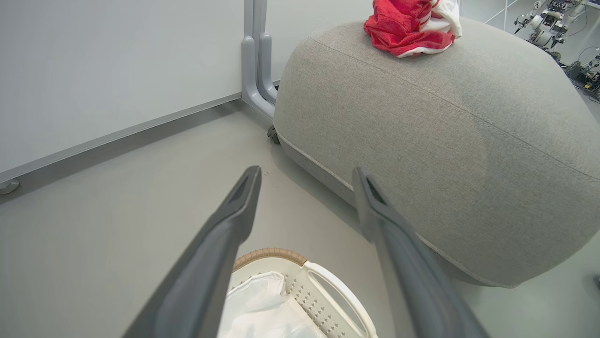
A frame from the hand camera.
**Straight-line distance, the grey post @ (255, 61) to the grey seat @ (445, 141) in cm? Answer in JSON.**
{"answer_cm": 56.9}

**Could you estimate how far point (469, 198) is from the camera in cm? Answer in JSON.**
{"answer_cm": 31.5}

**distance camera the basket @ (300, 277)
In cm, please. Answer in JSON.**
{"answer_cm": 30.1}

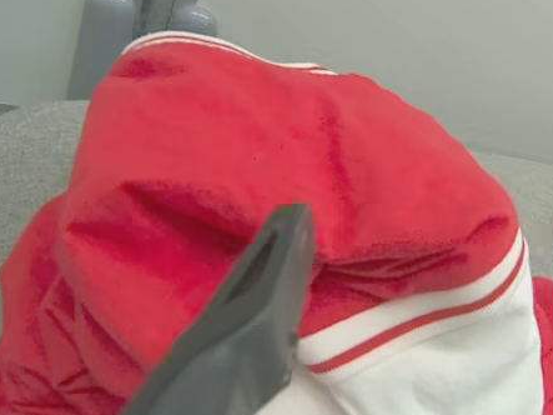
**Straight-line distance, point (61, 346) to the red clothing @ (312, 150) in cm? Answer in JSON.**
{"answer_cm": 9.2}

**Could you estimate how far point (3, 233) is from the camera in cm? Answer in JSON.**
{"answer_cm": 28.7}

**distance camera point (149, 234)
In cm, please. Answer in JSON.**
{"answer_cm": 17.5}

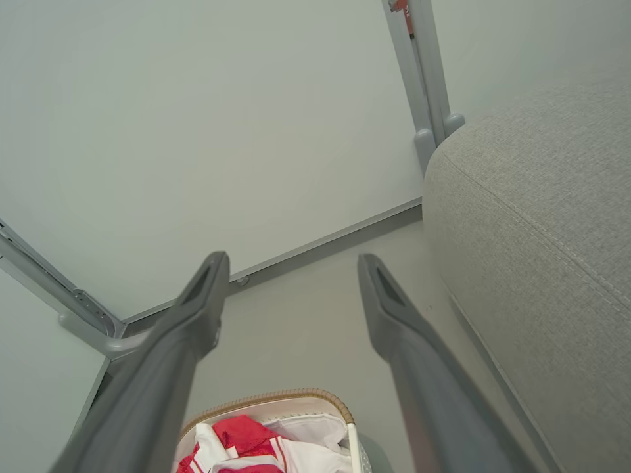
**Straight-line distance, the seat @ (577, 216) to the basket @ (269, 396) in cm? Answer in JSON.**
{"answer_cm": 41.7}

**Could you estimate how far the basket @ (269, 396) is from the camera in cm? Answer in JSON.**
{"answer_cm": 46.5}

**distance camera the seat @ (577, 216)
In cm, please. Answer in JSON.**
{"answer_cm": 26.8}

